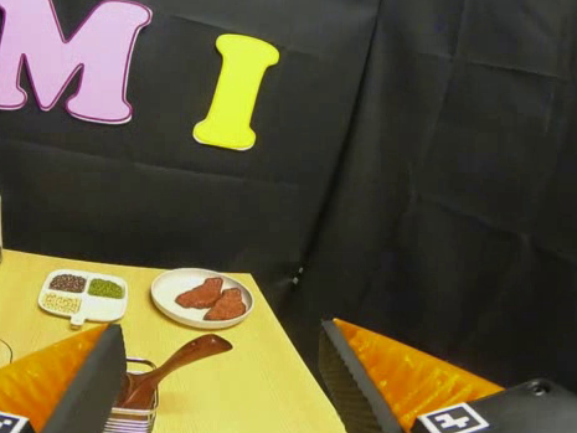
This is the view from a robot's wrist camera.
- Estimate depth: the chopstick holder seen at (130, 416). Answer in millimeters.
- 368 millimeters
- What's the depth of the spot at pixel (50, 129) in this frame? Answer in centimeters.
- 72.0 centimeters
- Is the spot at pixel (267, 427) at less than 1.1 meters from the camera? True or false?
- true
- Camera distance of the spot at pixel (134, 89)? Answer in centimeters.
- 77.1 centimeters
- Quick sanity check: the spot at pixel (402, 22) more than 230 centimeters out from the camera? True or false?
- false
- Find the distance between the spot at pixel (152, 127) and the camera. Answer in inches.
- 32.4 inches
